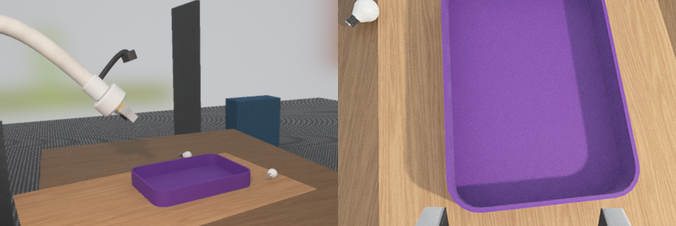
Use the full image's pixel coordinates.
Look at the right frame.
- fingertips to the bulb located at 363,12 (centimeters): 32
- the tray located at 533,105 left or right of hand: right
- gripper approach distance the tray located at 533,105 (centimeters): 22
